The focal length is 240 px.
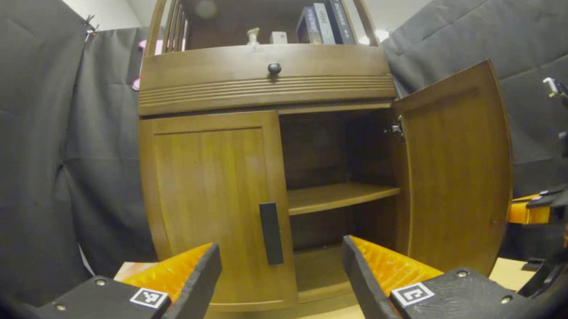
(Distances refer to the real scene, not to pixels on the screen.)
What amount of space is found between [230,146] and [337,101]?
263mm

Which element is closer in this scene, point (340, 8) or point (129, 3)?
point (340, 8)

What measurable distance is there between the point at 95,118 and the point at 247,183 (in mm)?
955

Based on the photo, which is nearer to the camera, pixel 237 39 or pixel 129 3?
pixel 237 39

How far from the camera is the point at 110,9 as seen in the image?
1.331m

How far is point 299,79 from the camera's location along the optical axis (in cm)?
48.1

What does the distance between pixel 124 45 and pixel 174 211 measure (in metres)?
1.230

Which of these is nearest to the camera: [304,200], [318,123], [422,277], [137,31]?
[422,277]

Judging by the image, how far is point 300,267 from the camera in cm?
68.6

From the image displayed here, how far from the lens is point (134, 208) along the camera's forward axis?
89.0 centimetres

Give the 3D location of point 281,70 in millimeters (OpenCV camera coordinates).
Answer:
(-4, -222, 476)

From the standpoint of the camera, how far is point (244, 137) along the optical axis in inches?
18.15

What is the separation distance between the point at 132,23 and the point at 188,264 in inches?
119.85

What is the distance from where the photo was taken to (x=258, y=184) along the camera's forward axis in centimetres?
47.0

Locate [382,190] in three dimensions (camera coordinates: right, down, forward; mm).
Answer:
(241, 91, 536)

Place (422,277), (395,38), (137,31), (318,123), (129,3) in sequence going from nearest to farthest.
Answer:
(422,277)
(318,123)
(137,31)
(395,38)
(129,3)

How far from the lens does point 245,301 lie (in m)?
0.475

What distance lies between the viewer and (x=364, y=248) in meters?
0.138

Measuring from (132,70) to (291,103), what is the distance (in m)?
1.042

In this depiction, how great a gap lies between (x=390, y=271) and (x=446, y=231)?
0.403m

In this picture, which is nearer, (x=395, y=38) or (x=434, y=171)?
(x=434, y=171)

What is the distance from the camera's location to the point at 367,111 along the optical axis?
21.99 inches

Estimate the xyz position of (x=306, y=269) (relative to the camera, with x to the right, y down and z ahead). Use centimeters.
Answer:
(7.3, 40.3, 66.5)
